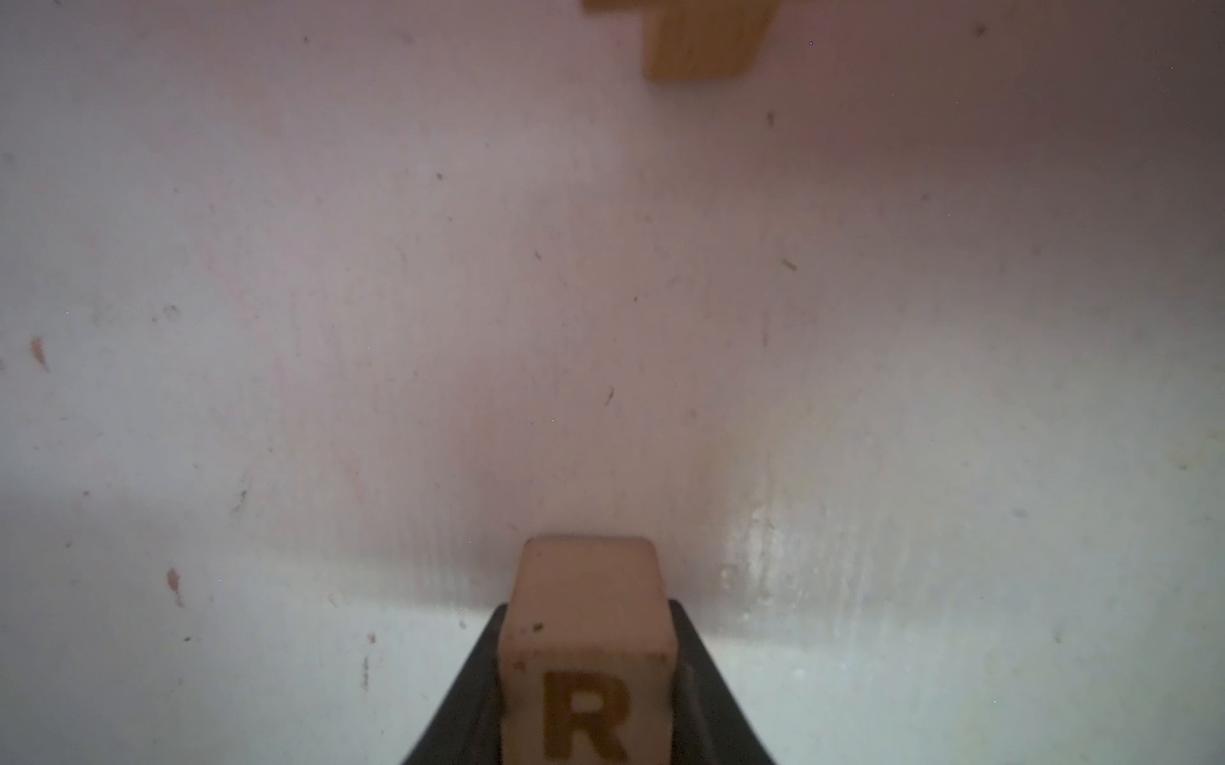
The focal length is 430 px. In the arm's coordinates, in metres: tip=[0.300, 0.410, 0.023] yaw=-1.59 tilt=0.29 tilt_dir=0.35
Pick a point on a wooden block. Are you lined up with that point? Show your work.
Wooden block: at (589, 635)
Spot straight below the gripper: (597, 625)
Gap right in the picture ≈ 0.001 m
Gap up in the picture ≈ 0.015 m (measured parallel to the ground, though from here the point appears below the landing spot)
Picture right, in the arm's axes = (cos(yaw), sin(yaw)) = (cos(-1.59), sin(-1.59)) = (-0.019, -1.000)
Picture up, in the arm's axes = (-sin(yaw), cos(yaw)) = (1.000, -0.019)
Move = gap right * picture right + gap up * picture up = 0.001 * (-0.019, -1.000) + 0.015 * (1.000, -0.019) = (0.015, -0.001) m
Goal = tip + move = (0.300, 0.410) + (0.015, -0.001) = (0.315, 0.409) m
Length of the move = sqrt(0.015^2 + (-0.001)^2) = 0.015 m
Lined up (within 0.02 m)? 0.015 < 0.02, so yes
